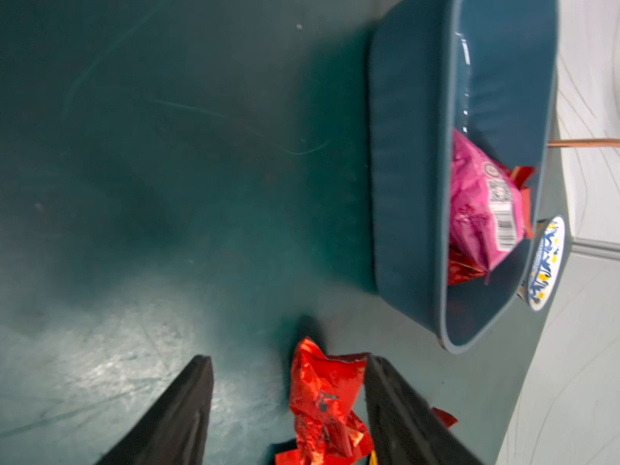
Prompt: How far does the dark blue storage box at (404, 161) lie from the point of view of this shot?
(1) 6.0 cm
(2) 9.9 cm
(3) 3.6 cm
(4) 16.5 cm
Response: (4)

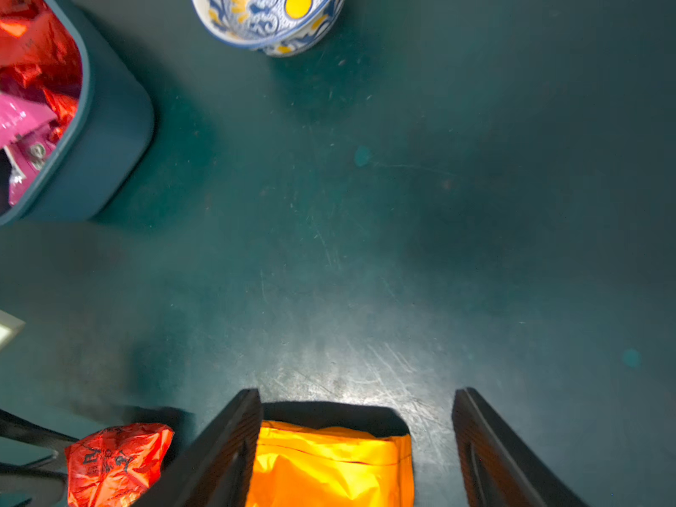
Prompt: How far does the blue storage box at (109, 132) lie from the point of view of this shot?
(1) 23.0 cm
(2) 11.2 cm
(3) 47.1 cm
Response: (1)

